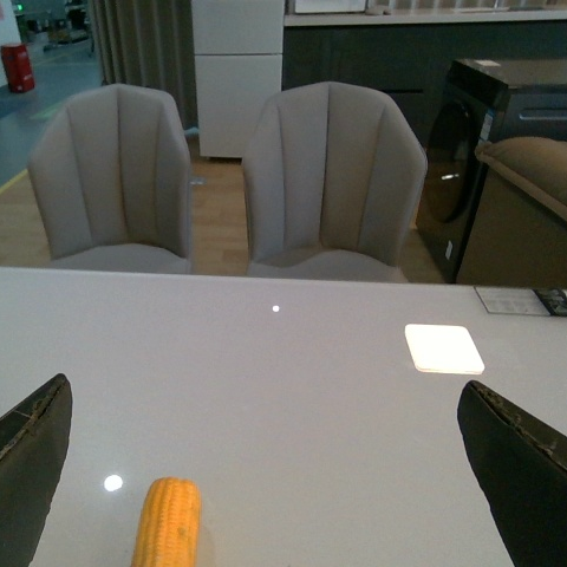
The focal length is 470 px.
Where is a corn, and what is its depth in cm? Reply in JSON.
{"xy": [169, 522], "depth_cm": 37.9}
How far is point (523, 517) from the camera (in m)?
0.08
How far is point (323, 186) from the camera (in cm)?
121.0
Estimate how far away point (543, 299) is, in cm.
74.2
